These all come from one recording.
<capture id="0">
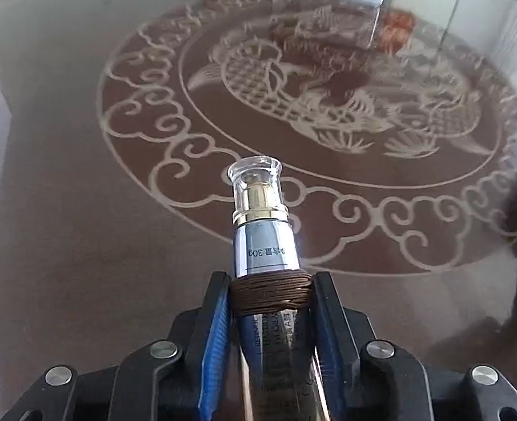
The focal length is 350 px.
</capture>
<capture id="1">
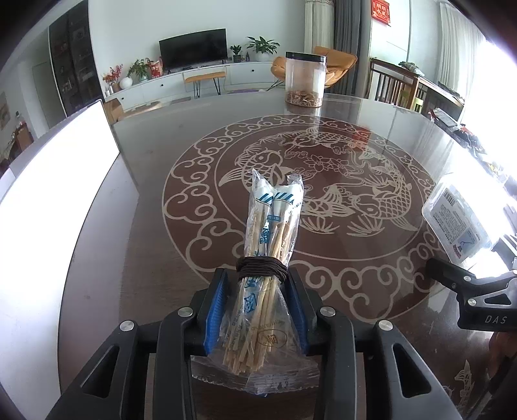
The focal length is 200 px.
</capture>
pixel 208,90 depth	211.6 cm
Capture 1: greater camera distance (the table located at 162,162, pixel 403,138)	pixel 403,138
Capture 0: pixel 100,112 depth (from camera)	19.0 cm
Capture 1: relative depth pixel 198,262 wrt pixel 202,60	-179.8 cm
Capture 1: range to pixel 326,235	14.7 cm
